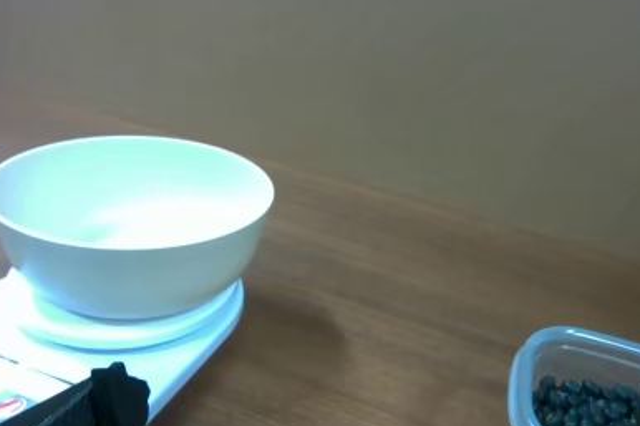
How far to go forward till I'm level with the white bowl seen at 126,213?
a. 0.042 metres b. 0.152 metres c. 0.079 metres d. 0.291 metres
d
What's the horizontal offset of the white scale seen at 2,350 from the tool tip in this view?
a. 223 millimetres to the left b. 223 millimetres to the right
a
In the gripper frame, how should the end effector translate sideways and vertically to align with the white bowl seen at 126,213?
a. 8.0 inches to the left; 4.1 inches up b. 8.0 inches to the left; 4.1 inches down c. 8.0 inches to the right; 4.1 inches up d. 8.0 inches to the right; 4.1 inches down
b
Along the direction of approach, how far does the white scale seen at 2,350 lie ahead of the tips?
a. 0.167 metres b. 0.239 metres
a
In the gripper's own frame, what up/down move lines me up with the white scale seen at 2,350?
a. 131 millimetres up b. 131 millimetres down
b
